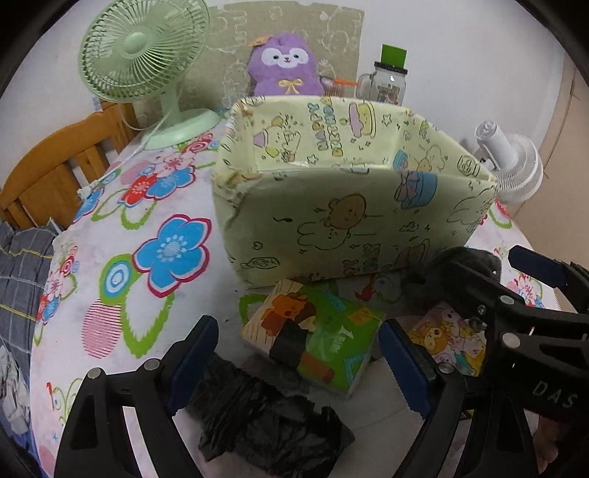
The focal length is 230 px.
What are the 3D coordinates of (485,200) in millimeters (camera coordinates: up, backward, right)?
(41, -116, 135)

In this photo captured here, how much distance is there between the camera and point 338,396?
125 mm

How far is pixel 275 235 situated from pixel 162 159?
1.042 feet

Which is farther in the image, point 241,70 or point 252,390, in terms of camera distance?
point 241,70

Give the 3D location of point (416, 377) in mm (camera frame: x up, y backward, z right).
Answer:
(-44, -66, 44)

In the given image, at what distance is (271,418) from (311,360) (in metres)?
0.037

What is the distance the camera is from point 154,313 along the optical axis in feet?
0.500

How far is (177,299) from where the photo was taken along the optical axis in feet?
0.530

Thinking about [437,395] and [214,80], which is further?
[214,80]

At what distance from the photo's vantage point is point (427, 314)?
0.411ft

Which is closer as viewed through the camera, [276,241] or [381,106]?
[276,241]

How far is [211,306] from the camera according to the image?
160mm

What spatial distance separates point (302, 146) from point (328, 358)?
0.676ft

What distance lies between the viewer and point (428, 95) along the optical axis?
451 millimetres

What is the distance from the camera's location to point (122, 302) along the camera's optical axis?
0.506 feet

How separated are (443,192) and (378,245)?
0.053 m

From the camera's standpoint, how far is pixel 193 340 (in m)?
0.085

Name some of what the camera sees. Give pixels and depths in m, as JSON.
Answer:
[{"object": "green tissue pack", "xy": [313, 338], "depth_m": 0.114}, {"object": "yellow box", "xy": [353, 228], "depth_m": 0.118}]
